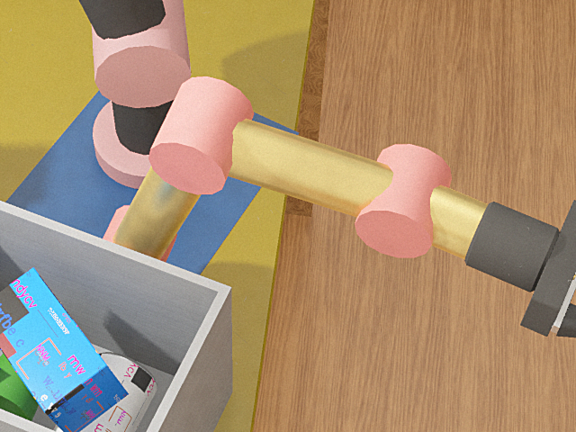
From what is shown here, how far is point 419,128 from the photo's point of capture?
2690 millimetres

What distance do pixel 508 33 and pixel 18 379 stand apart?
1.896m

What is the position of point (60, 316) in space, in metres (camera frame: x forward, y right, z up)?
(1.168, -0.212, -0.094)

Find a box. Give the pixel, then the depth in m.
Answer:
(54, 355), 1.149 m

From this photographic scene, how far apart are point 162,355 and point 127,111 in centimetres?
28.3

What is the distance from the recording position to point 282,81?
62.28 inches

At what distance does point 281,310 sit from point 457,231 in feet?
4.500

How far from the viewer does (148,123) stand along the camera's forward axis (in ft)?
4.654

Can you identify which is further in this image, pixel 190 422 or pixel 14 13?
pixel 14 13

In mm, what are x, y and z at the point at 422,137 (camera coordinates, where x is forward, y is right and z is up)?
(2676, 288, 168)

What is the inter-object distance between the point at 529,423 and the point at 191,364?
133.9 centimetres

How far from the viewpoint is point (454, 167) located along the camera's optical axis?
263.4 centimetres

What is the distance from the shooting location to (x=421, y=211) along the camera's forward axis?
1073 mm

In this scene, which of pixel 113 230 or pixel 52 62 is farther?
pixel 52 62

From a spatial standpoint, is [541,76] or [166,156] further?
[541,76]

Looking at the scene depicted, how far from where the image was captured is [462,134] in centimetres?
268.4

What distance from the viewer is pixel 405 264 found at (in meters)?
2.497

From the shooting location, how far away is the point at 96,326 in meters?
1.321
